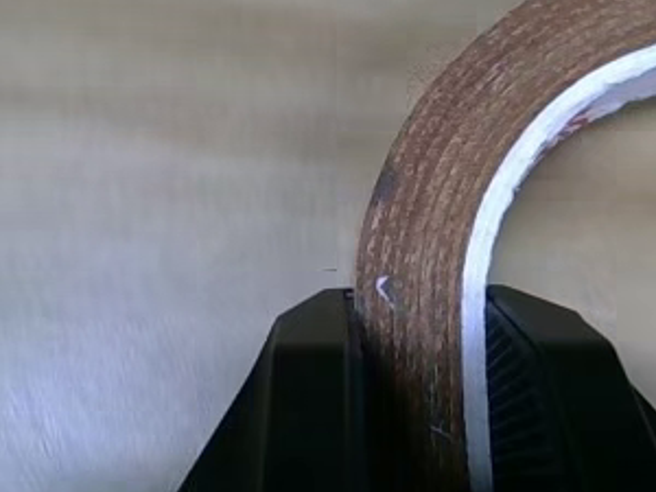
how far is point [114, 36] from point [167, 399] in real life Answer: 4.9cm
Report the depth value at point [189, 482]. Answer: 6.9cm
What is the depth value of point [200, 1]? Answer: 11.8cm
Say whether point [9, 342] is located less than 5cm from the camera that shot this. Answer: no
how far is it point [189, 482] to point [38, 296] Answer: 4.4cm
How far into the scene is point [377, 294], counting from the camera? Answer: 9.1cm
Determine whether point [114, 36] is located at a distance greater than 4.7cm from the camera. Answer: yes
